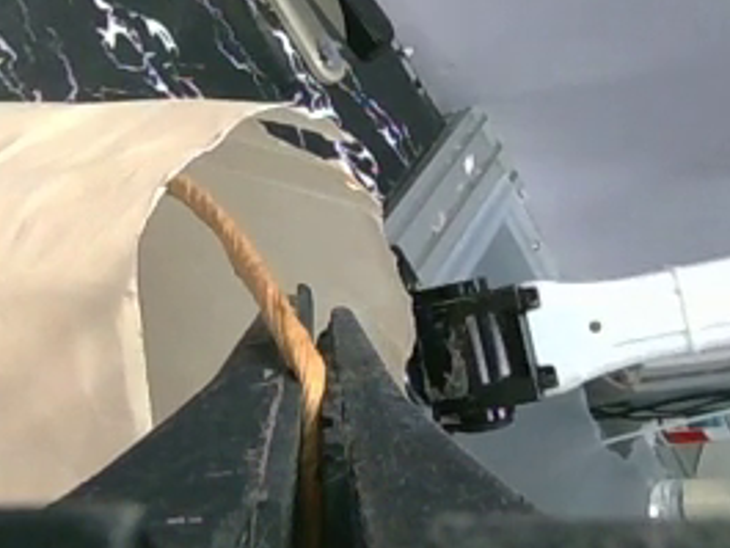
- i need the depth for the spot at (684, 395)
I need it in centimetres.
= 95.6
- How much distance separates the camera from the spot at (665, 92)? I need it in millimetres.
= 827
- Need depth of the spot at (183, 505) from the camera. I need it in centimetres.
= 8.0
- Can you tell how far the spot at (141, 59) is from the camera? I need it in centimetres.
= 63.5
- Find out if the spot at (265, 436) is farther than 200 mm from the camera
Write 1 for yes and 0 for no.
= 0
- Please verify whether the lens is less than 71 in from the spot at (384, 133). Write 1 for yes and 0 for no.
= 1
